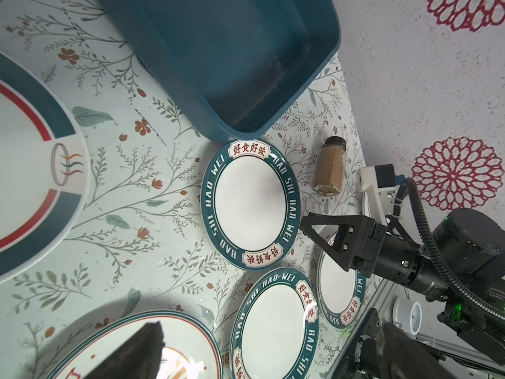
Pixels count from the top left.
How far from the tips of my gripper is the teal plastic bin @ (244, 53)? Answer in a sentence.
The gap from the gripper tips to the teal plastic bin is around 37.6 centimetres.
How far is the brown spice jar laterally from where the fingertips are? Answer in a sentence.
Compared with the fingertips, the brown spice jar sits off to the side by 11.9 centimetres to the right.
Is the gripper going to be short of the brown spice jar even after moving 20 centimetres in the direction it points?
yep
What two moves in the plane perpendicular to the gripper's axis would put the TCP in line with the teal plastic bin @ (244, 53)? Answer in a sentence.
To center the teal plastic bin @ (244, 53) on the tool axis, the gripper moves 3.2 centimetres to the left and 12.4 centimetres up.
